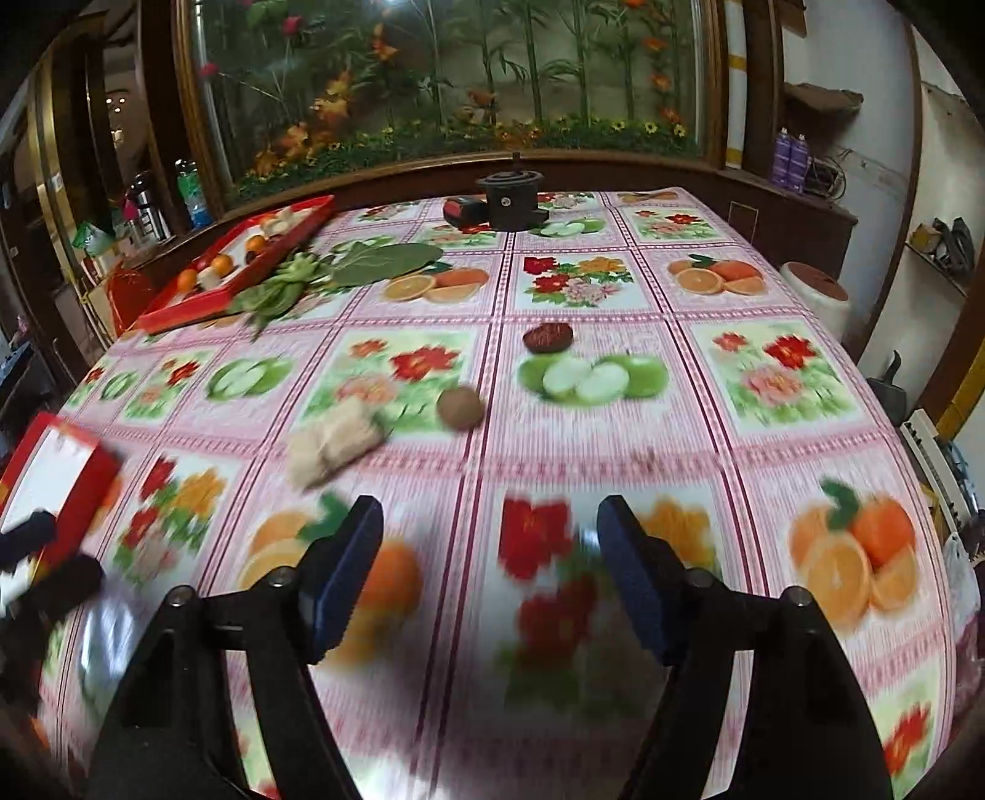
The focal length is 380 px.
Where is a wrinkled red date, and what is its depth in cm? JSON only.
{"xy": [546, 337], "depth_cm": 22.1}
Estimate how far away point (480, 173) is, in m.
0.980
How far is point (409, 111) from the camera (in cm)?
92.7
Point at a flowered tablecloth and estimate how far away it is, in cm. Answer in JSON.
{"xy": [585, 290], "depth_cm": 27.7}
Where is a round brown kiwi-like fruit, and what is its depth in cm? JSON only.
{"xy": [460, 408], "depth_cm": 18.1}
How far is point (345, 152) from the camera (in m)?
0.998
